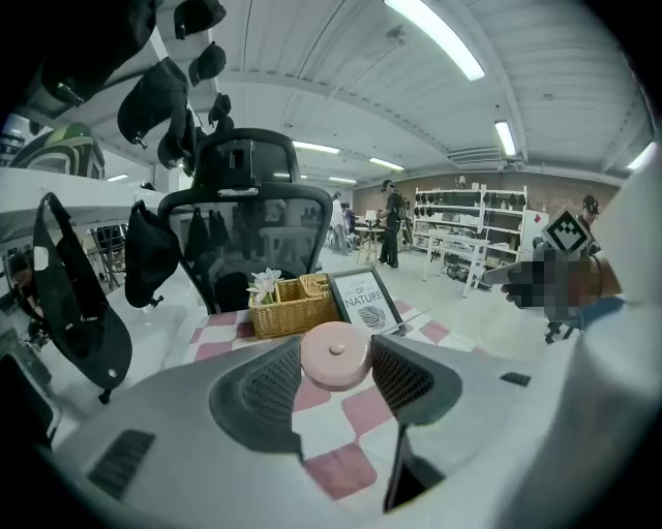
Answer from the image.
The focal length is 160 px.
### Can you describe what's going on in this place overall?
This is a large workshop-like room with a pale ceiling, long lights and shelving along the far wall. In the foreground, a gripper is at a round pink object above a checkered cloth, near a wicker basket and a framed print. Several dark caps hang on the left, and a few people are around in the background.

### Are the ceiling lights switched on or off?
The ceiling lights are switched on.

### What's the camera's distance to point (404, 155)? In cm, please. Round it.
360

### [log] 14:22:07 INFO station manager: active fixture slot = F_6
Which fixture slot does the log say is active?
The active fixture slot is F_6.

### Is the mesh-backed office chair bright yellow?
No, it's black.

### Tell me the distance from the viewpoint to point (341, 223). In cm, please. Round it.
353

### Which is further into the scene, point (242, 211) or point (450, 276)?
point (450, 276)

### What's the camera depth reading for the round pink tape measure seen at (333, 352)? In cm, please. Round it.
11

